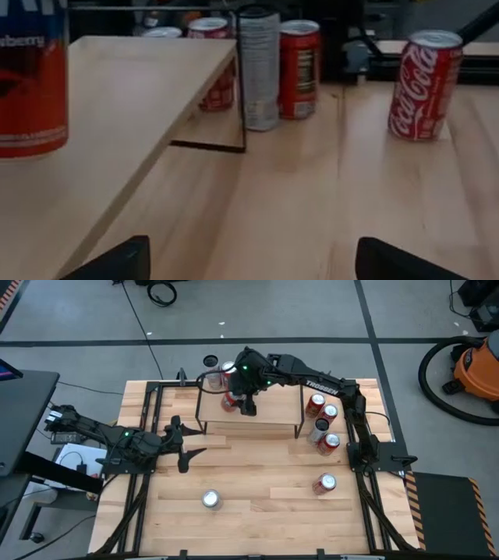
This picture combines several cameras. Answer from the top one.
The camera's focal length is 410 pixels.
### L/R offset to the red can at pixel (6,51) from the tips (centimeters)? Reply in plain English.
Roughly 10.4 centimetres left.

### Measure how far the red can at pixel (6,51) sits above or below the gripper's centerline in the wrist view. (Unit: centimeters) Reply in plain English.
About 5.1 centimetres up.

